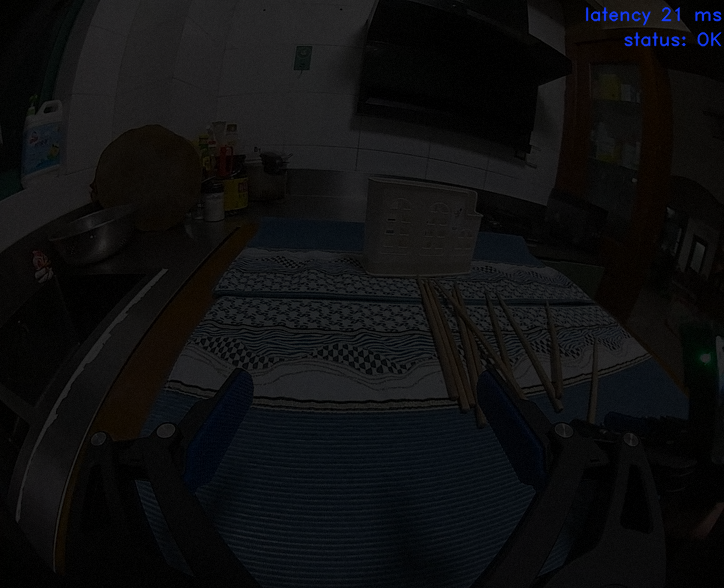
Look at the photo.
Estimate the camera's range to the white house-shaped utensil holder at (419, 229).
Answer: Approximately 15.7 in.
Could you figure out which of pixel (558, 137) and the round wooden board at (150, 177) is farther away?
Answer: The farther one is pixel (558, 137).
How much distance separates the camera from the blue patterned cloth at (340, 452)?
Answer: That's 6.8 in.
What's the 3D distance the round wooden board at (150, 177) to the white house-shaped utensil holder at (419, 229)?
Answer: Roughly 27.5 in.
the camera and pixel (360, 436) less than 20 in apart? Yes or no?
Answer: yes
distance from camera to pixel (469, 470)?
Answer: Roughly 6.4 in.
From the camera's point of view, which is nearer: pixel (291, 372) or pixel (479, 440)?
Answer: Pixel (479, 440) is nearer.
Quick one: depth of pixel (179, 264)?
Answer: 17.3 in or so.
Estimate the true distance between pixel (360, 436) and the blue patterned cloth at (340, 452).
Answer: My estimate is 0.8 in.
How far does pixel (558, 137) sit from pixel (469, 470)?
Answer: roughly 70.0 in
